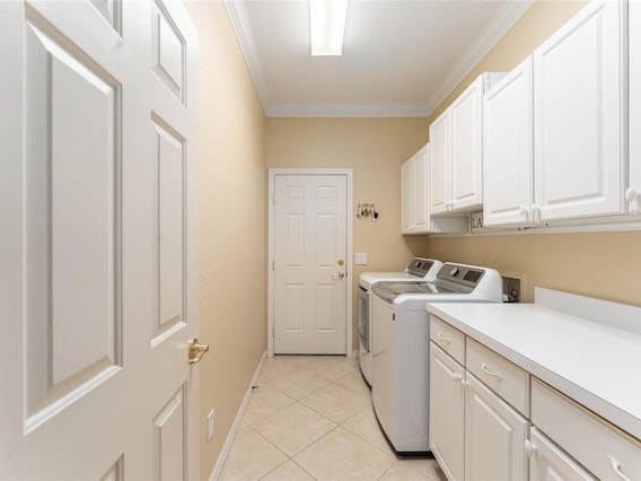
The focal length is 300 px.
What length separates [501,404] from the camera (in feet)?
3.48

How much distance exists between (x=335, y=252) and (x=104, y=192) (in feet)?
9.37

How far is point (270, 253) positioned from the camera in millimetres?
3302

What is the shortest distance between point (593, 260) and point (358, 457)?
5.27 feet

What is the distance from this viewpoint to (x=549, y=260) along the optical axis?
65.0 inches

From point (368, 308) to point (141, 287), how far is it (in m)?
2.20

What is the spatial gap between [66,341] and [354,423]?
81.3 inches

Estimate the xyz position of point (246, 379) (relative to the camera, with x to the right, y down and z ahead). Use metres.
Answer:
(-0.57, 1.07, 2.30)

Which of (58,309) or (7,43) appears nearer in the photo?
(7,43)

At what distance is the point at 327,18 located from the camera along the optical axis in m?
1.93

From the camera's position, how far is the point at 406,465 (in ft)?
5.61

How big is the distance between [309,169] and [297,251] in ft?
2.96

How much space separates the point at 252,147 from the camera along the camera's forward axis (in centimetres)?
257

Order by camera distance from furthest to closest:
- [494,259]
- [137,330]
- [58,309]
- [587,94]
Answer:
[494,259] > [587,94] > [137,330] > [58,309]

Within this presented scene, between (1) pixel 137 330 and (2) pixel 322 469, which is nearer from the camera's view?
(1) pixel 137 330

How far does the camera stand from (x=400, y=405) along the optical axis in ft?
5.72

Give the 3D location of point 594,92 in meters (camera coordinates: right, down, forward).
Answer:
(0.95, -0.52, 1.06)

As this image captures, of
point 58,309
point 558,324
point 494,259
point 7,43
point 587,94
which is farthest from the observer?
point 494,259

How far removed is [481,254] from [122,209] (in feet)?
7.83

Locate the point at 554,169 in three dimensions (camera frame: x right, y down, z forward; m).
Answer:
(0.95, -0.29, 1.24)

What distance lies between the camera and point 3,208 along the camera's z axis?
35 cm

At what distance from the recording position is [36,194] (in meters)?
0.40

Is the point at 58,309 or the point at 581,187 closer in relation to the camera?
the point at 58,309
